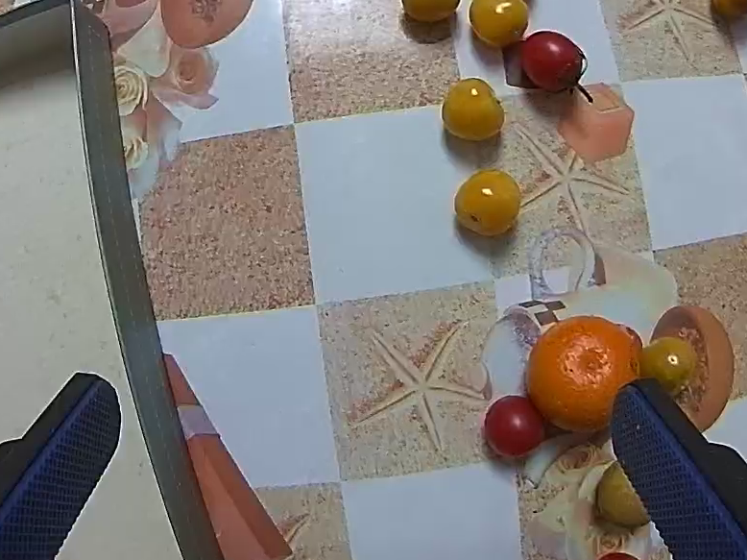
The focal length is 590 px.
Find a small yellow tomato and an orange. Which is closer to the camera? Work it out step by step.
Small yellow tomato: pixel (470, 109), depth ~ 19.5 cm
Orange: pixel (583, 360), depth ~ 17.3 cm
Compare the depths: 17.3 < 19.5
Closer to the camera: orange
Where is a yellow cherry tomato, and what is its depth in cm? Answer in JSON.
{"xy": [497, 13], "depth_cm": 20.1}
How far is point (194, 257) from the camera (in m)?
0.210
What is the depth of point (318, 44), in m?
0.218
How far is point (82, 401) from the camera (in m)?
0.094
